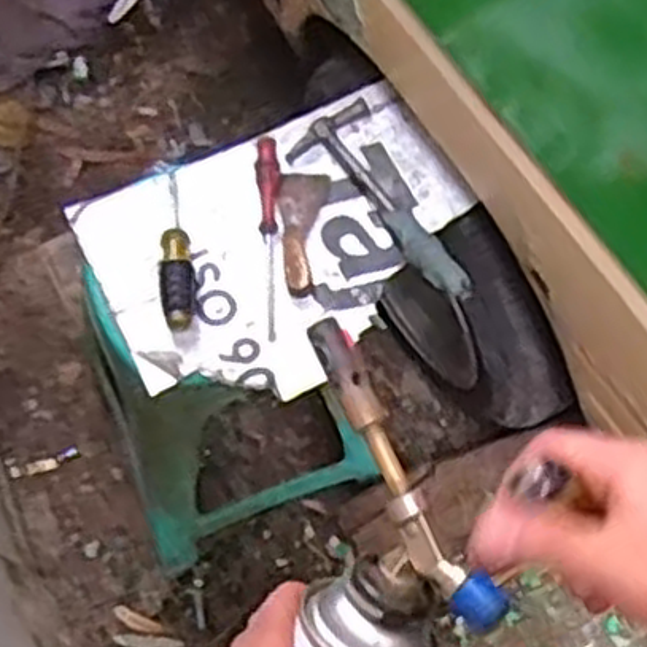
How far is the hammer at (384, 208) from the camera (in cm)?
107.8
